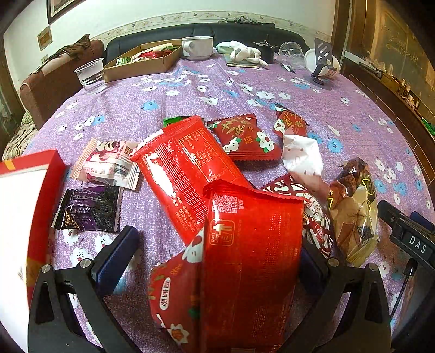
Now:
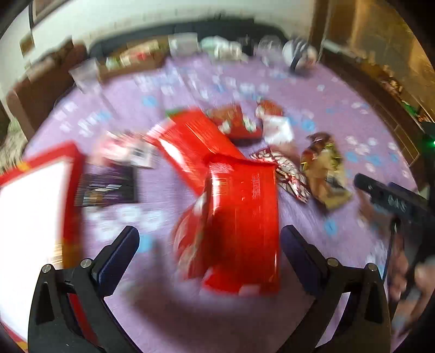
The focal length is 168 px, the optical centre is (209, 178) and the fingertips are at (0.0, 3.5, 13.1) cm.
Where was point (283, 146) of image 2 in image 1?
[310, 177]
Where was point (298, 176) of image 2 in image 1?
[324, 222]
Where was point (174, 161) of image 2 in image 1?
[158, 187]
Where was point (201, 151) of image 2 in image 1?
[192, 176]
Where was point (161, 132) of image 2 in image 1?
[148, 147]
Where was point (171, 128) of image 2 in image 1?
[160, 143]
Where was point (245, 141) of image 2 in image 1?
[256, 165]
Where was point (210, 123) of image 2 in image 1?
[210, 138]
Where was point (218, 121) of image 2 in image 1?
[224, 136]
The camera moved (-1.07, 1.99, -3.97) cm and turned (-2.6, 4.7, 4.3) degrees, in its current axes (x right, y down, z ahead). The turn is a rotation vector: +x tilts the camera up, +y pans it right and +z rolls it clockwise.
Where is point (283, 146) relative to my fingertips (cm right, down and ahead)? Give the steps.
Same point in image 1: (310, 177)
Lens distortion: too large to triangulate
Estimated depth: about 14.4 cm
Right of the camera: about 7.0 cm
Down from the camera: about -3.0 cm
From the fingertips = (right, down, depth) - fingertips = (7.0, -3.0, 14.4) - (0.0, 3.5, 13.1) = (7.0, -6.5, 1.3) cm
Is that point where the fingertips would close? no
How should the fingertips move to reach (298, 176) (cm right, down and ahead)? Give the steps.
Same point in image 1: (324, 222)
Lens distortion: too large to triangulate
Estimated depth: about 13.7 cm
Right of the camera: about 8.1 cm
Down from the camera: about -0.1 cm
From the fingertips = (right, down, depth) - fingertips = (8.1, -0.1, 13.7) - (0.0, 3.5, 13.1) = (8.1, -3.6, 0.6) cm
Is that point where the fingertips would close? no
